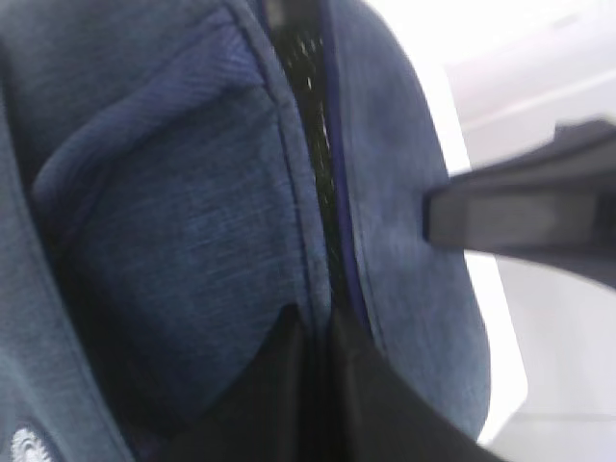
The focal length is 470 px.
**Quick sanity check: point (237, 324) more than 4.8 centimeters out from the camera? Format: JSON**
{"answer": true}

**Is distance camera to point (389, 406) smaller than 10 centimeters? Format: JSON**
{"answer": true}

**depth from camera for point (181, 379)
(in cm) Format: JSON**
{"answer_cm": 12.0}

**How far do you reckon point (286, 315) is from point (181, 379) in cm? Format: JSON**
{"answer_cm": 3.4}

